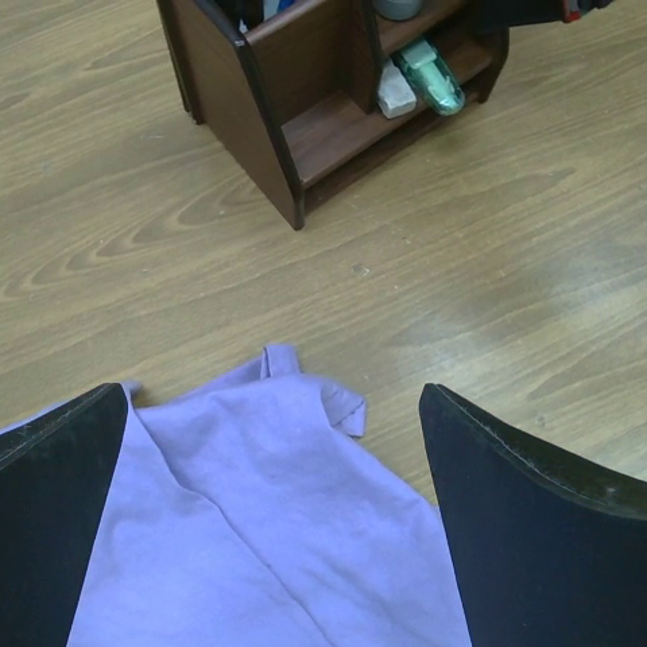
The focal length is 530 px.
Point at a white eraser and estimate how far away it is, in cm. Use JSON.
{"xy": [395, 97], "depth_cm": 33.9}
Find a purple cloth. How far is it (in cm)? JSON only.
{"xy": [255, 529], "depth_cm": 30.7}
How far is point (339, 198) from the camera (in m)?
0.384
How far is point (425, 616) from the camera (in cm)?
28.1
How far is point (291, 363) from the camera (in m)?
0.326
